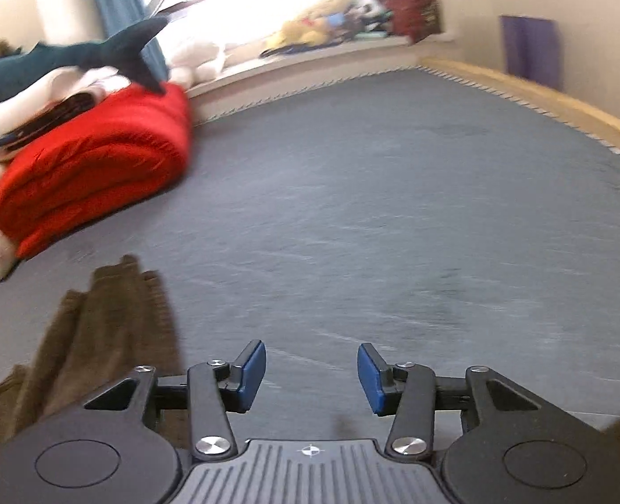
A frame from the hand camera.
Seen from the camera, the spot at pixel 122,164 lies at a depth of 65 cm.
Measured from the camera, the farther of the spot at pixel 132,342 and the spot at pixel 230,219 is the spot at pixel 230,219.
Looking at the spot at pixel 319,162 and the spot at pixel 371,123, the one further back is the spot at pixel 371,123.
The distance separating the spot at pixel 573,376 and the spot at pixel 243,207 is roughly 50 cm.
